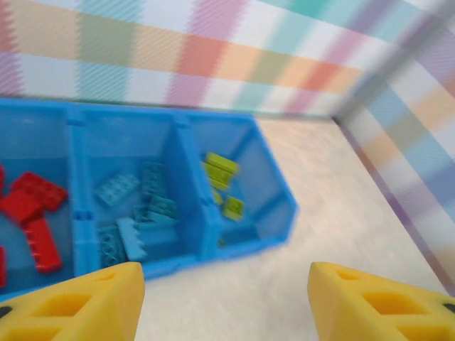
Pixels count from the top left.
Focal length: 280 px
<question>To keep away from the small red block at (18,205), should the gripper head left or head right?</question>
<answer>right</answer>
<question>Identify the direction, left or right, in which the small blue brick at (119,186) must move to be horizontally centred in the picture.</question>
<answer>right</answer>
<question>what side of the gripper is the red lego at (45,252) on, horizontally speaking, in this image?</question>
<answer>left</answer>
